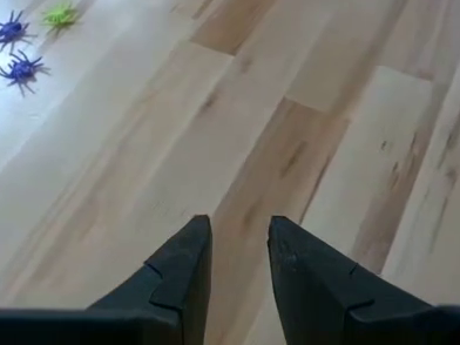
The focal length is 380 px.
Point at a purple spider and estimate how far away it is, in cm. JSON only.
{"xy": [12, 32], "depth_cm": 30.2}
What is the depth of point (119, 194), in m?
0.222
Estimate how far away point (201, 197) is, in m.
0.215
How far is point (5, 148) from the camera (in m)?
0.247
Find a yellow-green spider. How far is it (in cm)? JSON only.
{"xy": [59, 18], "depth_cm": 30.4}
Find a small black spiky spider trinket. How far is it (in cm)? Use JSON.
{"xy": [25, 67], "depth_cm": 28.1}
